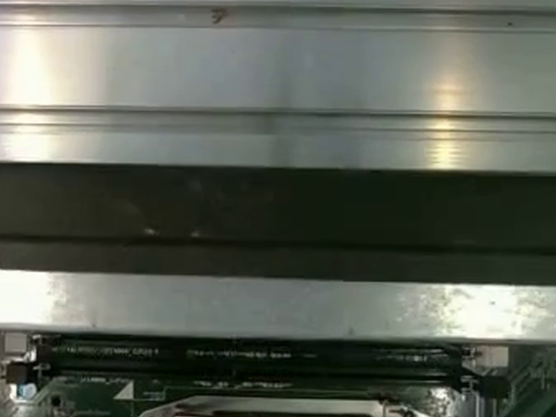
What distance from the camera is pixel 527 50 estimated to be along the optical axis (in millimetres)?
262

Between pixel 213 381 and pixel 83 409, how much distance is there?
0.149 ft

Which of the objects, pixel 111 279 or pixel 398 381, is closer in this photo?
pixel 111 279

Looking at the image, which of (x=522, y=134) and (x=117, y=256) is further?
(x=522, y=134)

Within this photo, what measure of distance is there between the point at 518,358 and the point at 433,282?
17.6 cm

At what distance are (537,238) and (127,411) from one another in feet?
0.570

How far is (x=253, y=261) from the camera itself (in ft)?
0.235

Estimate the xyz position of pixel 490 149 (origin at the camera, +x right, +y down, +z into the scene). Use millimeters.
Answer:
(79, -22, 261)

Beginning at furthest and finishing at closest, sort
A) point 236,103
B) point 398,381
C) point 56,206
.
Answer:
point 236,103, point 398,381, point 56,206

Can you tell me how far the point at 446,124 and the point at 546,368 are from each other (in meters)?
0.093

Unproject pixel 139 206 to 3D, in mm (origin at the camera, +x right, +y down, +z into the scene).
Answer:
(-15, 0, 70)

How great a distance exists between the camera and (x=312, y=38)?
253mm

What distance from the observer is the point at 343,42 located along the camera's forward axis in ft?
0.833

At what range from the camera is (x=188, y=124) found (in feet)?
0.812

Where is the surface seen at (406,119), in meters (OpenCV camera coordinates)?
(0.048, -0.034, 0.257)

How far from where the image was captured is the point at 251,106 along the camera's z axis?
25.0 centimetres

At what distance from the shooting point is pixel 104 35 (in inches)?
9.51

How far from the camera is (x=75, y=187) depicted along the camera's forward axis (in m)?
0.069

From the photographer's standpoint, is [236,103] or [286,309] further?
[236,103]

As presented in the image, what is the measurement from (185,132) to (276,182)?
0.181 metres

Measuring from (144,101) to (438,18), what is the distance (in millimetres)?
116

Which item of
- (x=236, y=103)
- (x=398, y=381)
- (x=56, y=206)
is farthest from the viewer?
(x=236, y=103)

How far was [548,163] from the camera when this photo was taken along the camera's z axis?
0.863ft
